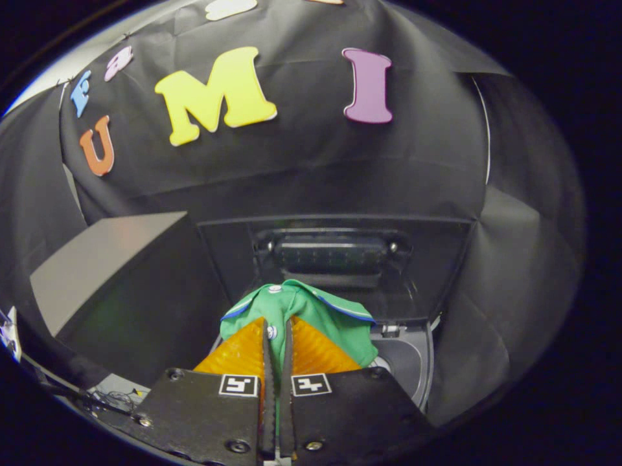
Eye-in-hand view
Distance of the green garment at (x=313, y=310) from the lens (centimeters)? No need to be exact. Number only. It may not be in the frame, in which case answer missing.
14
Need depth of the surface at (x=448, y=188) from the camera. Use centimeters. No need to be exact. Number only.
52
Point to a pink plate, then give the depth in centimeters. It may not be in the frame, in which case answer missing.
missing
